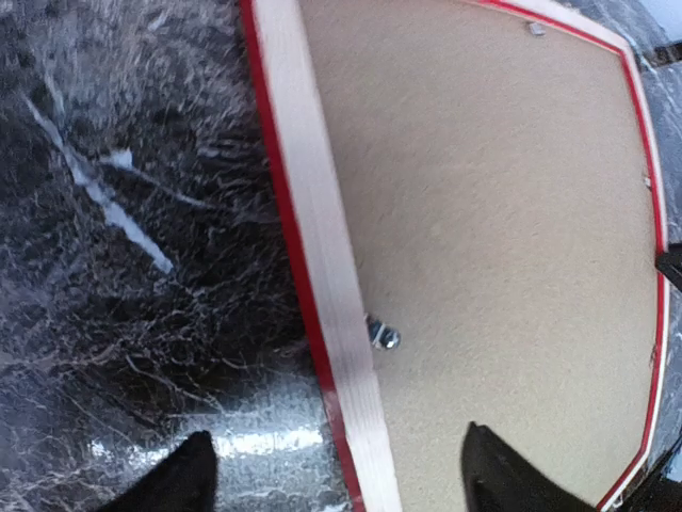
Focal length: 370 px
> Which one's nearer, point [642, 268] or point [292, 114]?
point [292, 114]
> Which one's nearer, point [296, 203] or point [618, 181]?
point [296, 203]
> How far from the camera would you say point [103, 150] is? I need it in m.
approx. 0.103m
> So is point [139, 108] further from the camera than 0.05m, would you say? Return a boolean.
true
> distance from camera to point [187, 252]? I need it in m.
approx. 0.115m
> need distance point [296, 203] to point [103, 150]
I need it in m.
approx. 0.070m
